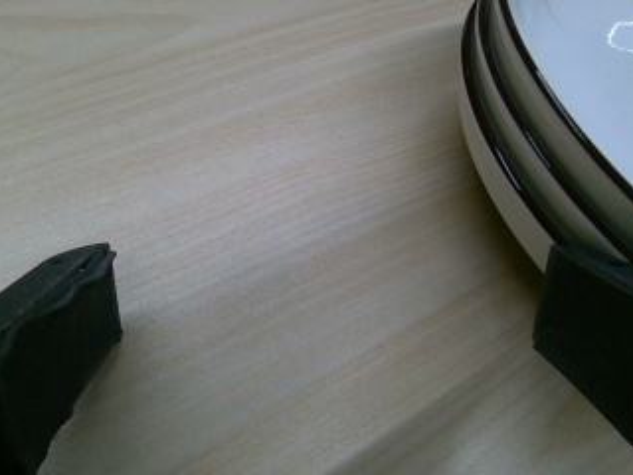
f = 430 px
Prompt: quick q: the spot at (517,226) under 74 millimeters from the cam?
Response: Nope

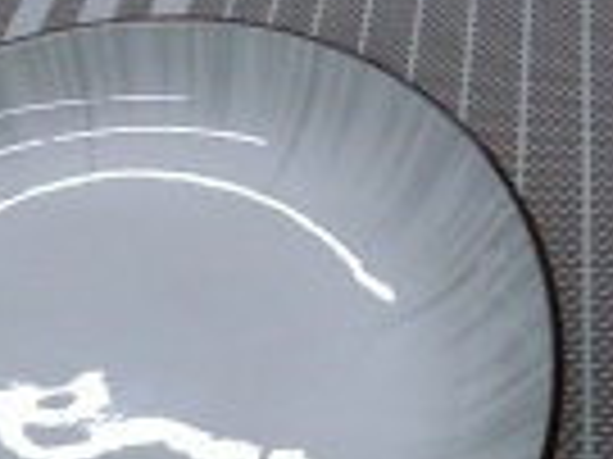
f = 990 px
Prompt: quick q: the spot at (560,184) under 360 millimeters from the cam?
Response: Yep

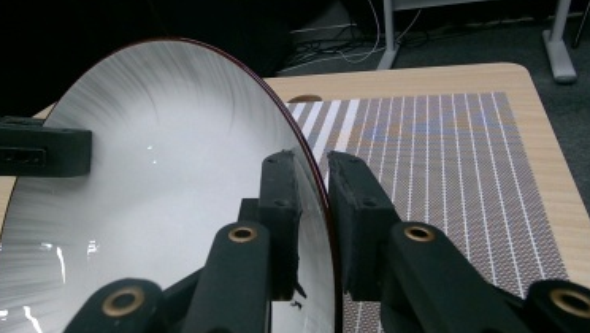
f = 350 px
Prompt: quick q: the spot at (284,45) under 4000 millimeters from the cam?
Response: Yep

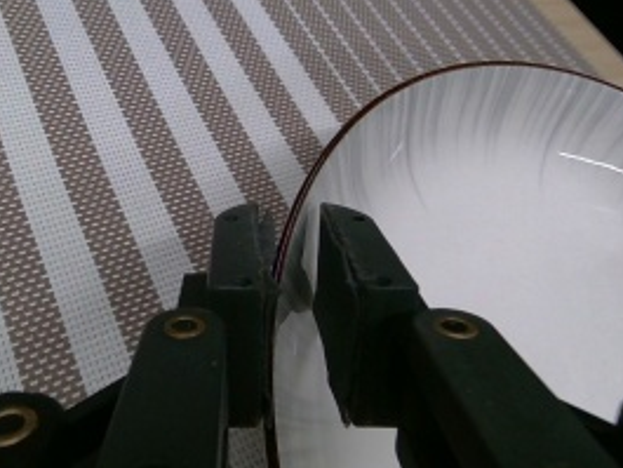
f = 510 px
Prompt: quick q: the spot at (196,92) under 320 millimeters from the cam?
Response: Yep

